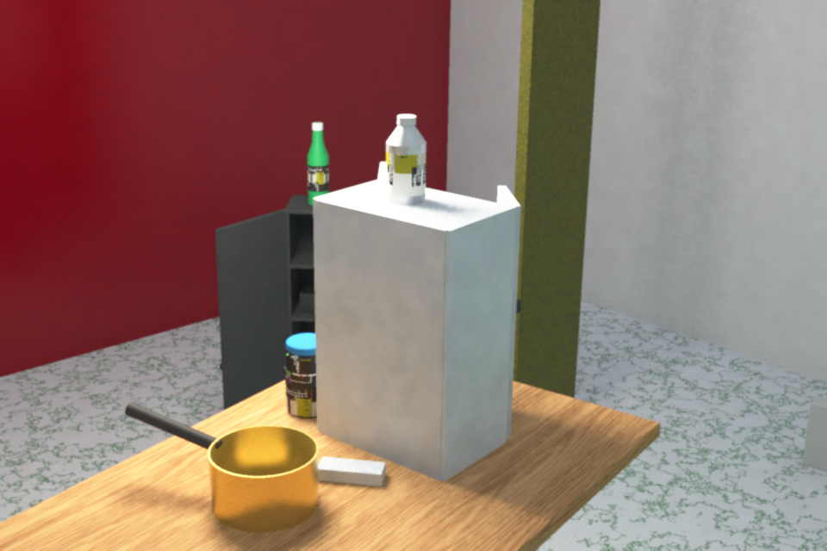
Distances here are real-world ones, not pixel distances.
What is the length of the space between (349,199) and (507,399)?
0.446 m

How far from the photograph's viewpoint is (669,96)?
430.1cm

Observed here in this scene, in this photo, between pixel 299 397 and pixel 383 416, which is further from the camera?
pixel 299 397

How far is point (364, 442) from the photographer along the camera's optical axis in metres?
1.914

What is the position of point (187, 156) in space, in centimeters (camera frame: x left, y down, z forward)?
(87.8, -46.3, 431.8)

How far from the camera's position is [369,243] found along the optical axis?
5.876ft

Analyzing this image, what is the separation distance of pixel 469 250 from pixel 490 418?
1.084 feet

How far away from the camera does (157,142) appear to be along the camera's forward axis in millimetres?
4213

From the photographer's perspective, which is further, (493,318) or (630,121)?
(630,121)

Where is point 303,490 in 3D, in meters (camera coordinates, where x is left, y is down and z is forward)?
(0.166, 0.325, 1.683)

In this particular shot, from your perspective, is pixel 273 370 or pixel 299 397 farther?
pixel 273 370

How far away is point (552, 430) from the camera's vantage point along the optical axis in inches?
78.86

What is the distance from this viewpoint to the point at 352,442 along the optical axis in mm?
1934

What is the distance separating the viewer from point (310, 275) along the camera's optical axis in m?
3.364

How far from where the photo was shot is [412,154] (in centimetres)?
179.1

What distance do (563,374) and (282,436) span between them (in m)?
1.978

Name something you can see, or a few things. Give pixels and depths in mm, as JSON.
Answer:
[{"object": "jar", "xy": [301, 375], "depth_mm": 2001}, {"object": "pot", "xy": [253, 458], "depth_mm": 1807}]

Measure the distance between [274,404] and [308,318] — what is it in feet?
3.797
